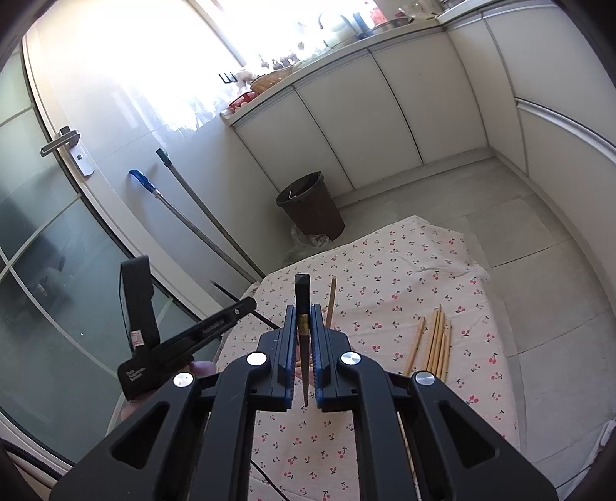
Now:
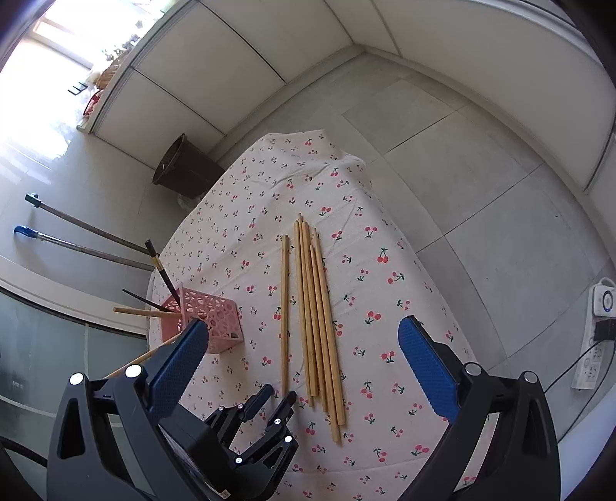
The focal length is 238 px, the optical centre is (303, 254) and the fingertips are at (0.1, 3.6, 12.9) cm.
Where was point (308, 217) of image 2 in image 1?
[445, 310]
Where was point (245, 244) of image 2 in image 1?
[383, 309]
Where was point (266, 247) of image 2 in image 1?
[402, 320]
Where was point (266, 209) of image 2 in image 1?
[411, 288]
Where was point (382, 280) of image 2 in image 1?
[487, 376]
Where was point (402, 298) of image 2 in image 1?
[496, 392]
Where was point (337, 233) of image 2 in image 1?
[466, 331]
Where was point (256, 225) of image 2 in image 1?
[399, 298]
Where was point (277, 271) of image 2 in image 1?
[408, 343]
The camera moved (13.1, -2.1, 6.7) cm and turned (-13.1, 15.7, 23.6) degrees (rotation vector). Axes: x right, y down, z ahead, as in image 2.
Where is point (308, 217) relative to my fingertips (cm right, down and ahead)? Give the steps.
In image 1: (445, 310)
Lens distortion: too large to triangulate
Depth by eye ≈ 32.7 cm
Right of the camera = (x - centre x) * depth / focal length = (308 - 303) * 32.7 / 238 = 0.7 cm
Down from the camera = (y - centre y) * depth / focal length = (217 - 254) * 32.7 / 238 = -5.1 cm
Offset = (right, down, depth) - fingertips = (0.7, -5.1, 32.7) - (0.1, 3.6, 12.9) = (0.6, -8.7, 19.8) cm
Between the fingers? no
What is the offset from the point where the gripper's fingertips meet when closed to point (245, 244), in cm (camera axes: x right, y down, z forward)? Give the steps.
In image 1: (383, 309)
Lens distortion: too large to triangulate
Depth by eye ≈ 37.4 cm
Right of the camera ≈ -9.4 cm
Down from the camera ≈ -1.7 cm
Offset = (right, down, depth) - fingertips = (-9.4, -1.7, 37.4) - (0.1, 3.6, 12.9) = (-9.5, -5.3, 24.5) cm
Between the fingers? no
